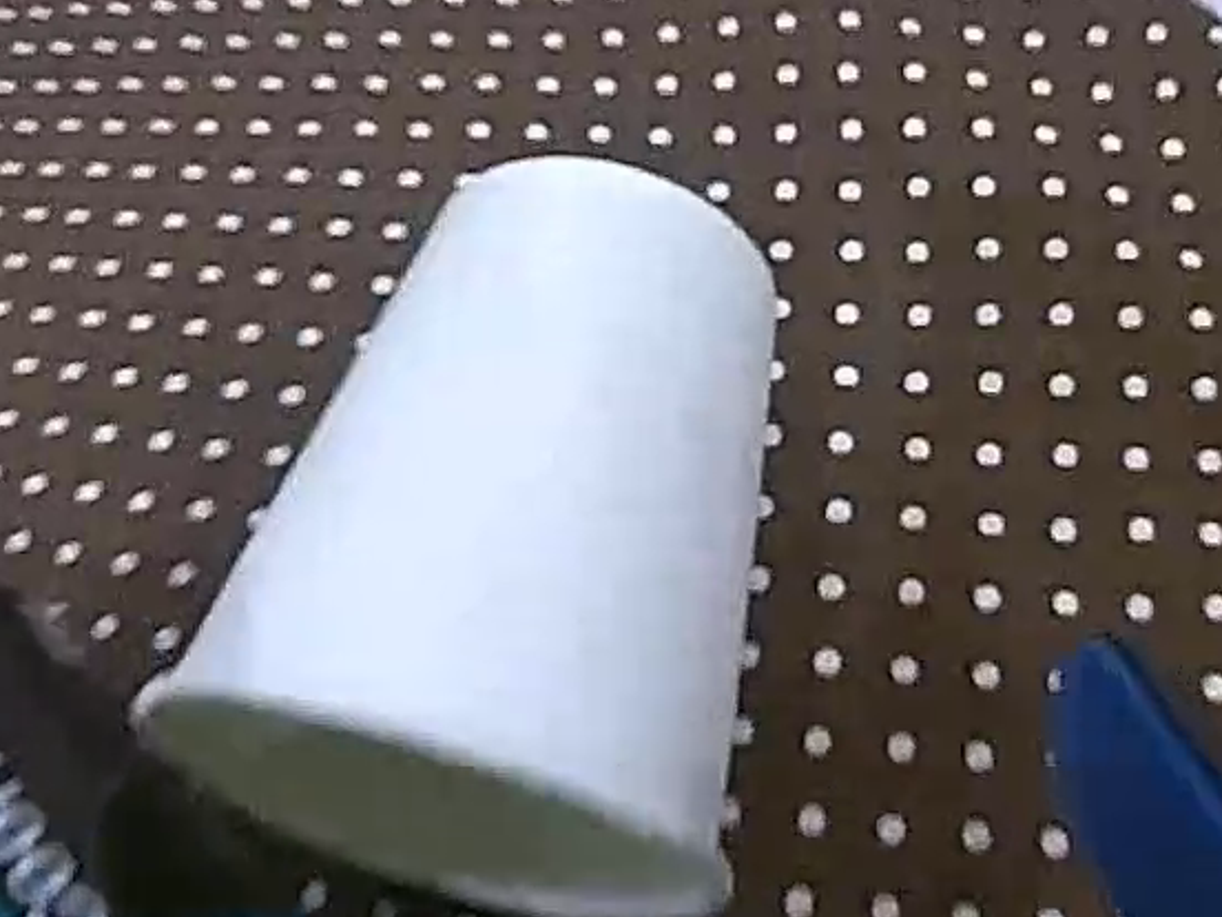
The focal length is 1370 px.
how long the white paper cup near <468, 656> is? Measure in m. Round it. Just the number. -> 0.10
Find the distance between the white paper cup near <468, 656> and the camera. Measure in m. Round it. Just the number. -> 0.13
